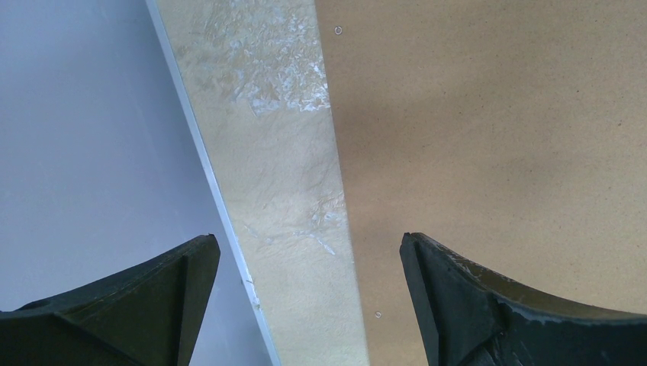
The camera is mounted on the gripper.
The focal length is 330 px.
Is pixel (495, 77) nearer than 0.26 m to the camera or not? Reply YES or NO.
YES

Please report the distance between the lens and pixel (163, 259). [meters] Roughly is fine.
0.11

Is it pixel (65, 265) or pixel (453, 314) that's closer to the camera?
pixel (453, 314)

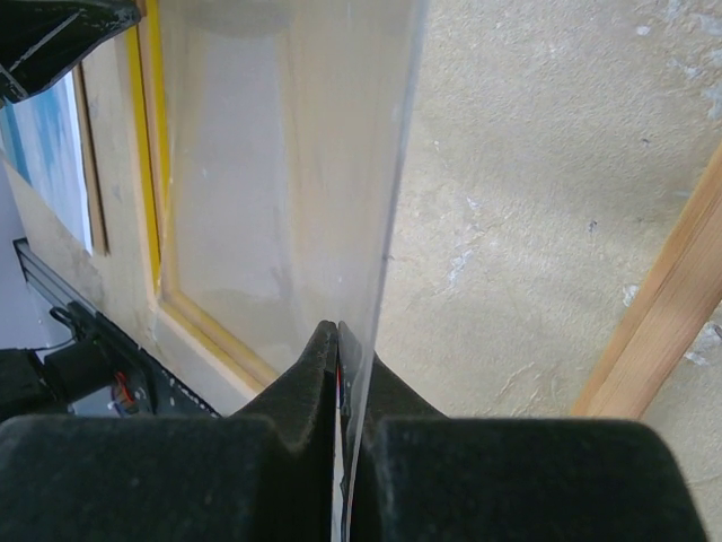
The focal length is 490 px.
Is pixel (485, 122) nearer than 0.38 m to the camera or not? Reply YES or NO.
YES

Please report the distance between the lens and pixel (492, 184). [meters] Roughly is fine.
0.19

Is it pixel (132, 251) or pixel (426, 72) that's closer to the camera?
pixel (426, 72)

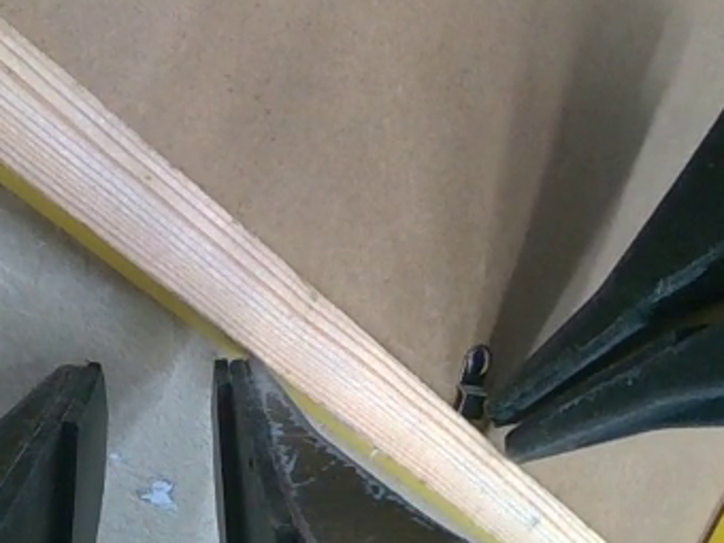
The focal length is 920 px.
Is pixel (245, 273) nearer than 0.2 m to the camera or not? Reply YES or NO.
YES

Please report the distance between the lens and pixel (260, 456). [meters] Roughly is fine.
0.10

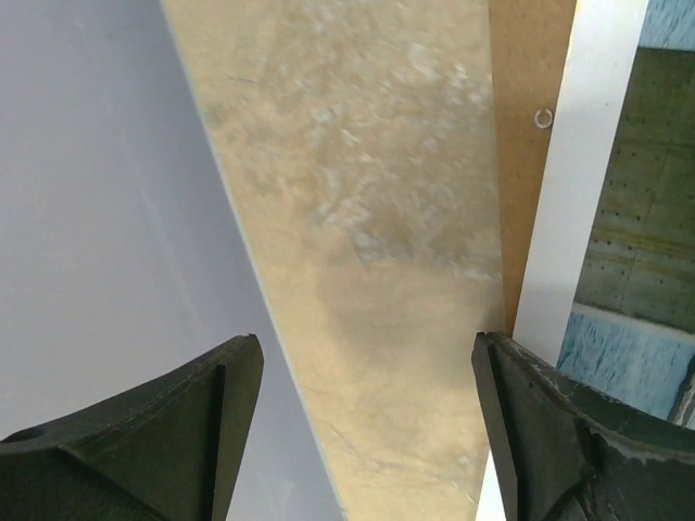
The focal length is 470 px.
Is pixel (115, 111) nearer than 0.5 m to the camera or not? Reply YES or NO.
YES

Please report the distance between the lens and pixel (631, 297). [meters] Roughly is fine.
0.12

